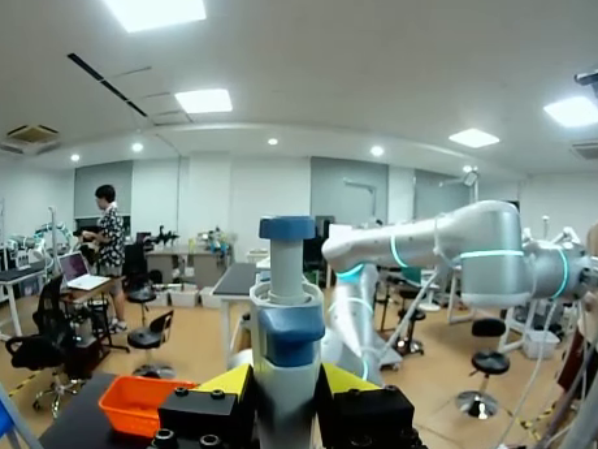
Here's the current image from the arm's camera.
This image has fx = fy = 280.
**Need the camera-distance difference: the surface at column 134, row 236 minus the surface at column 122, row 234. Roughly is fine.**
8 feet.

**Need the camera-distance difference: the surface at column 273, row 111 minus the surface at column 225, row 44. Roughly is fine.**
5 feet.

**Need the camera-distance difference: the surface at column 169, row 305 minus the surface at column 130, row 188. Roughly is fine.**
-5 feet.

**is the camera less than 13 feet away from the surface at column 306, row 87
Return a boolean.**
True

